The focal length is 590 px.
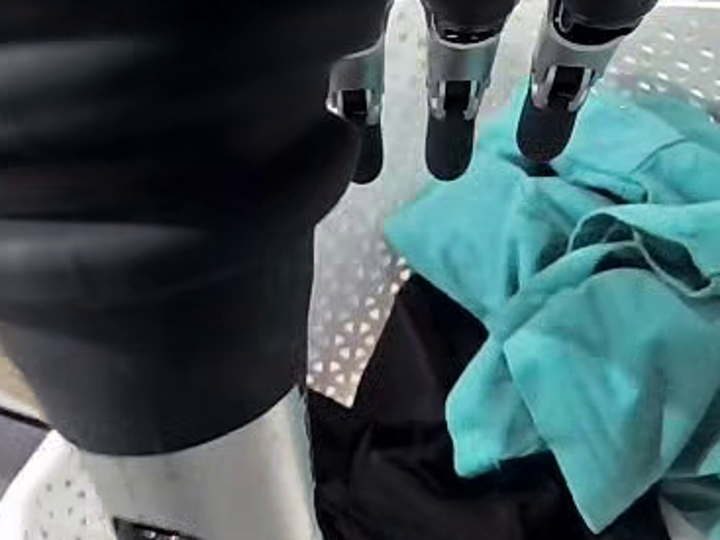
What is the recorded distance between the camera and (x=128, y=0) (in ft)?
0.135

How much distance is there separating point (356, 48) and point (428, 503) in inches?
9.54

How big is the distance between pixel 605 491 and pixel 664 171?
4.90 inches

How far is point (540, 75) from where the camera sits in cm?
14.7

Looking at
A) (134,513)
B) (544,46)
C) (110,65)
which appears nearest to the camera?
(110,65)

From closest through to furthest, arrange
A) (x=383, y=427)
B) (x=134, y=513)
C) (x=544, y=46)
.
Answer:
1. (x=134, y=513)
2. (x=544, y=46)
3. (x=383, y=427)

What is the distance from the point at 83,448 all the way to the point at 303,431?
0.026 metres

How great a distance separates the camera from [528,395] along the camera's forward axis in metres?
0.204

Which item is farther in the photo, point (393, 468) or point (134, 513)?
point (393, 468)

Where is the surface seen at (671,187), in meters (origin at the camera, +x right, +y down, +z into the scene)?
(0.121, -0.032, 0.229)

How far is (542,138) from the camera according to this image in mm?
173

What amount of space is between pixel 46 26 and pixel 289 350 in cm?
3.7

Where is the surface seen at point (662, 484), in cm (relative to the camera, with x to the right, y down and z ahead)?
(10.8, 7.6, 20.8)

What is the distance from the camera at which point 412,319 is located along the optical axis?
32.2 cm

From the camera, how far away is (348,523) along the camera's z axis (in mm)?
282

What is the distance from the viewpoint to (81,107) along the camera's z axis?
44 millimetres

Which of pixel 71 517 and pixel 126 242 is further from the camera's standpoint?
pixel 71 517

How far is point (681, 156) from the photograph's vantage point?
0.230 m

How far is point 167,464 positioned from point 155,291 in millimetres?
23

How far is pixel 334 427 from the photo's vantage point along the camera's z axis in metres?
0.324

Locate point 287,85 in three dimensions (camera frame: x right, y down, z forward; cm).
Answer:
(-0.6, -1.5, 5.0)

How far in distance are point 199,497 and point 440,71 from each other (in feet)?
0.379

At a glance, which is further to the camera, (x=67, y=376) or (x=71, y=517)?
(x=71, y=517)
